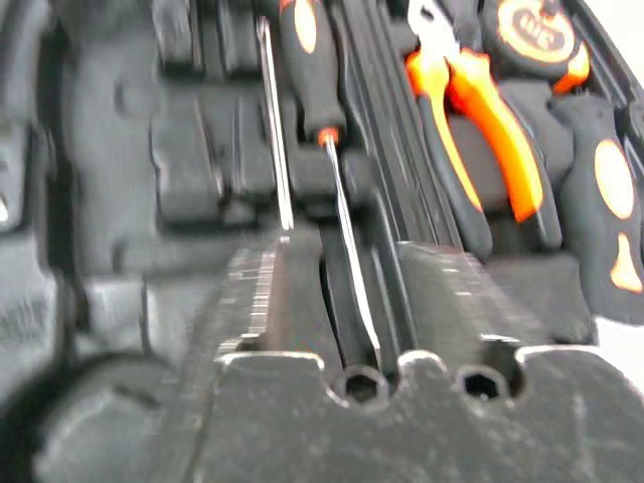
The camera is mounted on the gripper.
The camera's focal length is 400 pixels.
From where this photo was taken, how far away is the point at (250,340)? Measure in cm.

6.8 cm

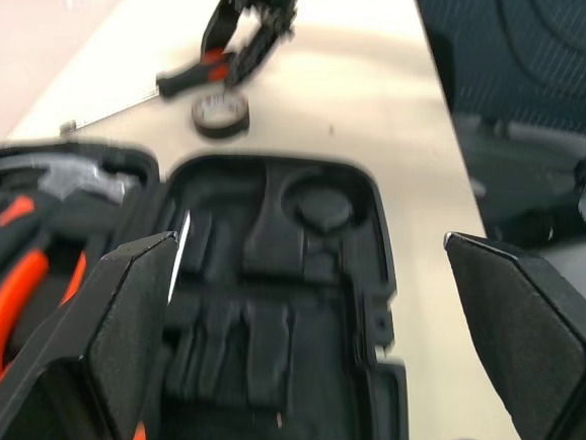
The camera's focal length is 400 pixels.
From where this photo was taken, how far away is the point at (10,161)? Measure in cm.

26.6 cm

